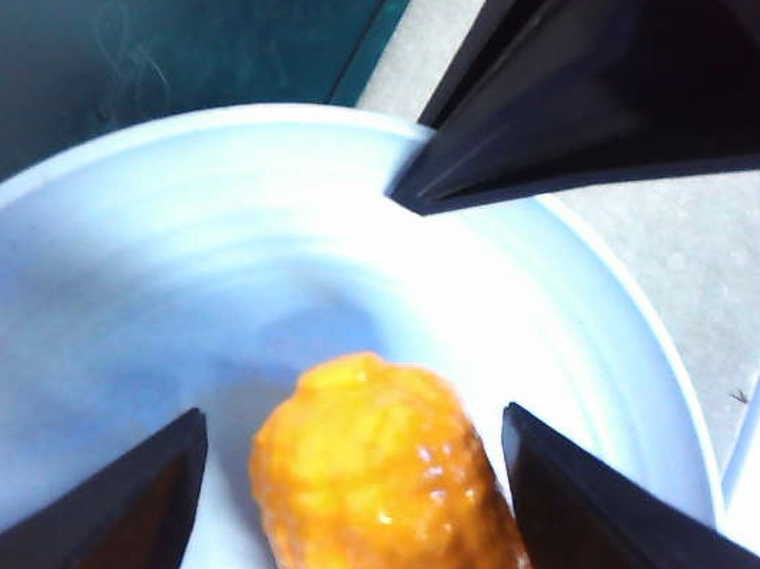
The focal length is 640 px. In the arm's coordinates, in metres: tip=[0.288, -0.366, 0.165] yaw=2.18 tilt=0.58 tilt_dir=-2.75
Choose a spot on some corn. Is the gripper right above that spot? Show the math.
Corn: at (382, 509)
Where the gripper would land: (361, 423)
Gap right in the image ~ 0.001 m
Gap up in the image ~ -0.013 m
Image right, in the arm's axes = (cos(yaw), sin(yaw)) = (cos(2.18), sin(2.18)) = (-0.572, 0.820)
Image up, in the arm's axes = (-sin(yaw), cos(yaw)) = (-0.820, -0.572)
Move = gap right * image right + gap up * image up = 0.001 * (-0.572, 0.820) + (-0.013) * (-0.820, -0.572) = (0.010, 0.008) m
New position = tip + move = (0.288, -0.366) + (0.010, 0.008) = (0.298, -0.358) m
Distance to move = sqrt(0.010**2 + 0.008**2) = 0.013 m
Lined up (within 0.02 m)? 0.013 < 0.02, so yes
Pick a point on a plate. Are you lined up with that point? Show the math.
Plate: at (106, 339)
Where the gripper would land: (361, 423)
Gap right in the image ~ -0.055 m
Gap up in the image ~ 0.020 m
Image right, in the arm's axes = (cos(yaw), sin(yaw)) = (cos(2.18), sin(2.18)) = (-0.572, 0.820)
Image up, in the arm's axes = (-sin(yaw), cos(yaw)) = (-0.820, -0.572)
Move = gap right * image right + gap up * image up = -0.055 * (-0.572, 0.820) + 0.020 * (-0.820, -0.572) = (0.015, -0.057) m
New position = tip + move = (0.288, -0.366) + (0.015, -0.057) = (0.303, -0.423) m
Distance to move = sqrt(0.015**2 + (-0.057)**2) = 0.059 m
Lined up (within 0.02 m)? 0.059 >= 0.02, so no
